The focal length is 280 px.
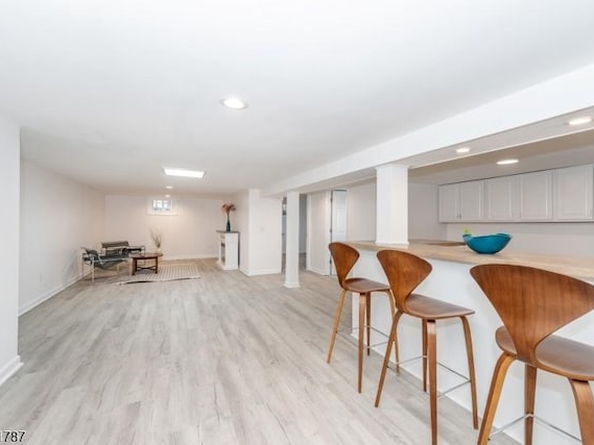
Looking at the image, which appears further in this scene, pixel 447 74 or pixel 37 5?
pixel 447 74

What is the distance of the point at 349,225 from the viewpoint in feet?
21.7

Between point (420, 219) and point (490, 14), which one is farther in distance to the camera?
point (420, 219)

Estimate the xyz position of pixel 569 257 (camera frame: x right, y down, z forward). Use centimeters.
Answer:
(169, 22, 167)

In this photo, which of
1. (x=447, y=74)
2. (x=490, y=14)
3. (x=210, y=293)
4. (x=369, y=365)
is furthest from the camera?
(x=210, y=293)

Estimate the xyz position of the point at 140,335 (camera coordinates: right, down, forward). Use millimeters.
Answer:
(-1779, 1285, 3196)

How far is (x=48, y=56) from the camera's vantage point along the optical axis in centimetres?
140

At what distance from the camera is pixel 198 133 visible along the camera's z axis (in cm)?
258

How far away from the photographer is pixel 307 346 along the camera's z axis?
2.88 meters

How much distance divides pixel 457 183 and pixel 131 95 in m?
5.65

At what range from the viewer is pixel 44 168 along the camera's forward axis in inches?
172

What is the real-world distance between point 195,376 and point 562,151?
176 inches

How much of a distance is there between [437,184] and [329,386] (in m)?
5.05

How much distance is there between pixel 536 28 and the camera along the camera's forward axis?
1107 millimetres

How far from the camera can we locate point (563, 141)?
267 cm

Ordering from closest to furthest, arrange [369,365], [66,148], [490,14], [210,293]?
[490,14], [369,365], [66,148], [210,293]

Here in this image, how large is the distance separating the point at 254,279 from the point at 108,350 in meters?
3.50

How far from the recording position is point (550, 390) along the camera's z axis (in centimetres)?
147

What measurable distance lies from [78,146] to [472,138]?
380 cm

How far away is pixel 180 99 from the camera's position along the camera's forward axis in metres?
1.86

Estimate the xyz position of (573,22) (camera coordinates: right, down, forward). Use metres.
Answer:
(1.09, -0.79, 1.06)

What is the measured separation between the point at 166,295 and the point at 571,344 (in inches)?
201

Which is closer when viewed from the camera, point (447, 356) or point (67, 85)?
point (67, 85)
